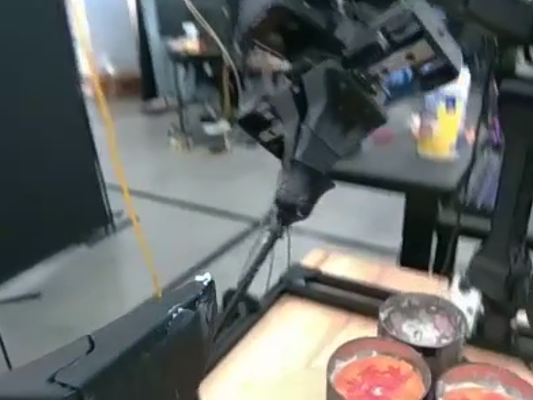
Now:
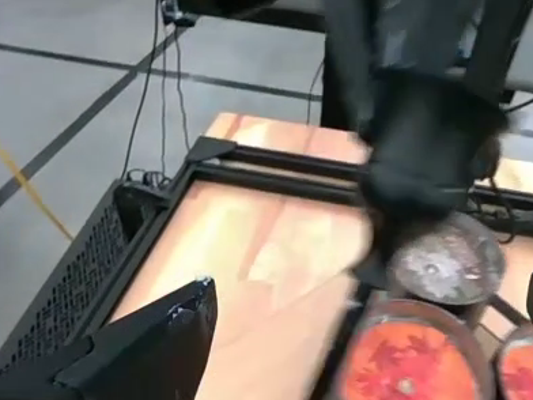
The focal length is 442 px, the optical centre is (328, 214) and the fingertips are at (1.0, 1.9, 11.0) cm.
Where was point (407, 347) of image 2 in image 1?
[385, 371]
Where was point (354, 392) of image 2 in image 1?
[343, 388]
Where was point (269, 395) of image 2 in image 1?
out of view
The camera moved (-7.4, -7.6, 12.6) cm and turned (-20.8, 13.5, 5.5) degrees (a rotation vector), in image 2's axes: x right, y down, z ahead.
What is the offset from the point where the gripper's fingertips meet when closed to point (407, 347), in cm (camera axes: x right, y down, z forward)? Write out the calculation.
In image 1: (385, 371)
Lens distortion: small
With the camera's turn undone = (385, 371) rotated by (20.8, -13.5, -5.5) degrees = (286, 203)
Shift in y = 203 − 347 = -144 px
Pixels from centre = 203 − 214 = -11 px
Depth = (focal length × move down − pixels from centre × move ahead) / shift = (442 × (-7.6) − (-11) × 12.6) / (-144) = (-3359.2 − (-138.6)) / (-144) = -3220.6 / (-144) = 22.4 cm
Right of the camera = (x − centre x) × depth / focal length = (407 − 328) × 22.4 / 442 = 4.0 cm
Down from the camera = (y − centre y) × depth / focal length = (347 − 214) × 22.4 / 442 = 6.7 cm
Offset = (right, down, depth) − fingertips = (4.0, 6.7, 22.4) − (1.0, 1.9, 11.0) = (3.0, 4.8, 11.4) cm
Between the fingers? no
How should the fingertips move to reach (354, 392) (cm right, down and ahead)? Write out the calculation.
In image 1: (343, 388)
Lens distortion: small
With the camera's turn undone = (343, 388) rotated by (20.8, -13.5, -5.5) degrees = (248, 223)
Shift in y = 223 − 392 = -169 px
Pixels from centre = 223 − 214 = 9 px
Depth = (focal length × move down − pixels from centre × move ahead) / shift = (442 × (-7.6) − 9 × 12.6) / (-169) = (-3359.2 − 113.4) / (-169) = -3472.6 / (-169) = 20.5 cm
Right of the camera = (x − centre x) × depth / focal length = (354 − 328) × 20.5 / 442 = 1.2 cm
Down from the camera = (y − centre y) × depth / focal length = (392 − 214) × 20.5 / 442 = 8.3 cm
Offset = (right, down, depth) − fingertips = (1.2, 8.3, 20.5) − (1.0, 1.9, 11.0) = (0.2, 6.4, 9.5) cm
Between the fingers? no
